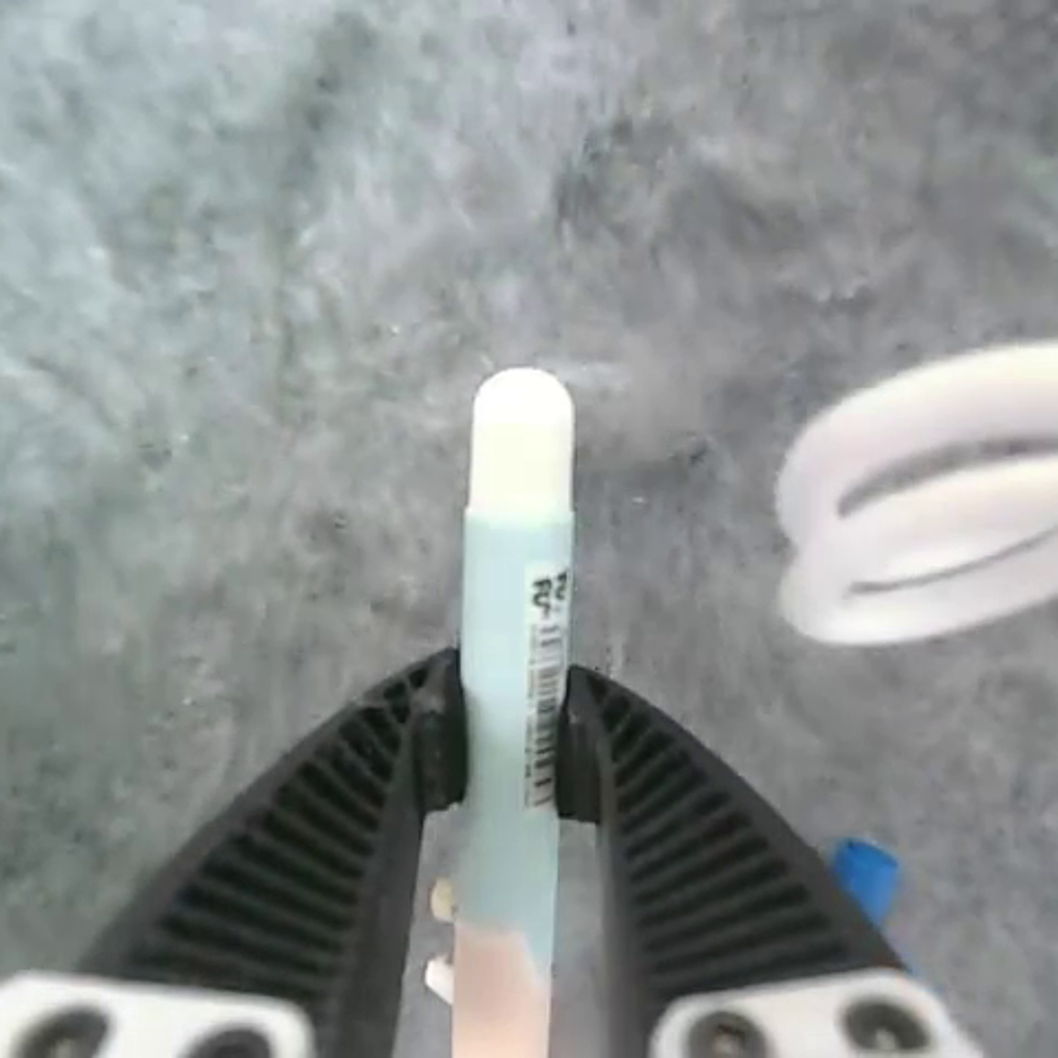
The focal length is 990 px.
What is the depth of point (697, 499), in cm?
15.8
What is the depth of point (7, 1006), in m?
0.071
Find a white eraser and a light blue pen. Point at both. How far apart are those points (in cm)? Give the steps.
White eraser: pixel (523, 413), depth ≈ 12.0 cm
Light blue pen: pixel (519, 578), depth ≈ 12.3 cm
Offset across the image ≈ 2.0 cm
Depth offset = 12.3 - 12.0 = 0.3 cm
Straight-line distance = √(offset across the image² + depth offset²) = √(2.0² + 0.3²) = 2.0 cm
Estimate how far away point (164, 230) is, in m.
0.151
